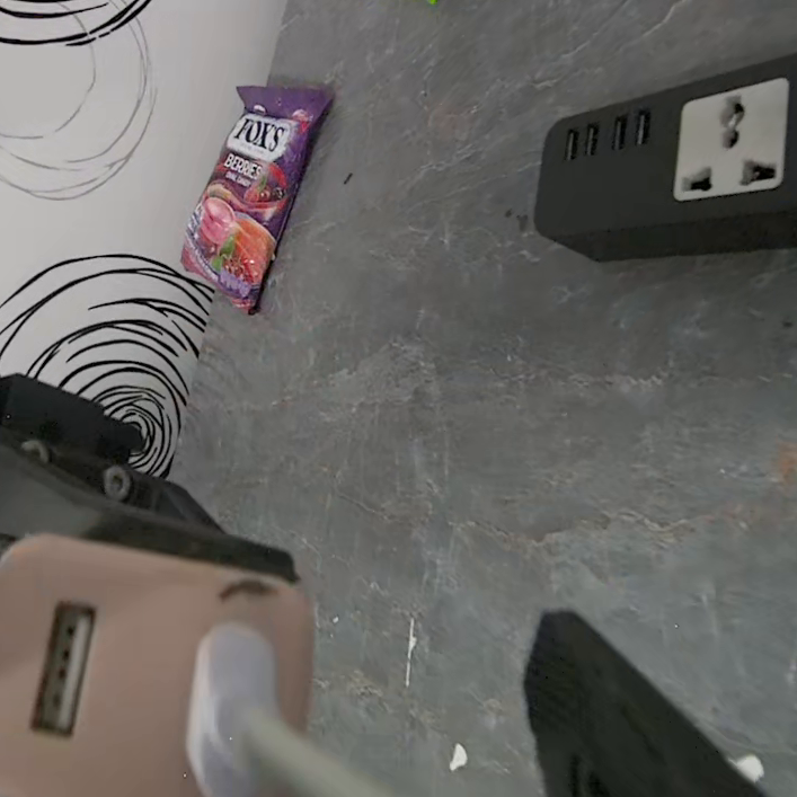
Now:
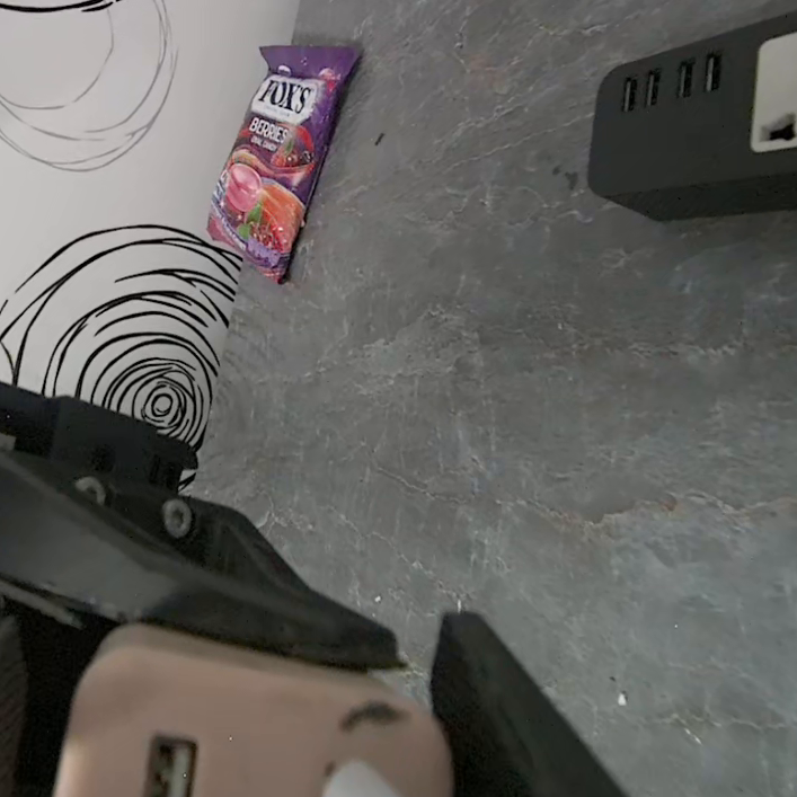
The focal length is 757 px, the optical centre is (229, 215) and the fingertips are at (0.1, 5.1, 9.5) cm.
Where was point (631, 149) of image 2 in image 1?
[573, 195]
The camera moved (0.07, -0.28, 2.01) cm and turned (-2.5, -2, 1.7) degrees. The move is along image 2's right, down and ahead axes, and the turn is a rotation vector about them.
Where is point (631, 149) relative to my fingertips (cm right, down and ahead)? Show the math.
Same point in image 1: (573, 195)
Lens distortion: small
Without the rotation = (573, 195) rotated by (2.5, 2, -1.7) degrees = (605, 150)
Shift in x = 605 − 631 = -26 px
Pixels from centre = 605 − 229 = 376 px
Depth = (focal length × move right − pixels from centre × move ahead) / shift = (757 × 0.07 − 376 × 2.01) / (-26) = (52.99 − 755.76) / (-26) = -702.77 / (-26) = 27.0 cm
Right of the camera ≈ 14.4 cm
Down from the camera ≈ -2.2 cm
From the fingertips = (right, down, depth) − fingertips = (14.4, -2.2, 27.0) − (0.1, 5.1, 9.5) = (14.3, -7.3, 17.5) cm
Between the fingers? no
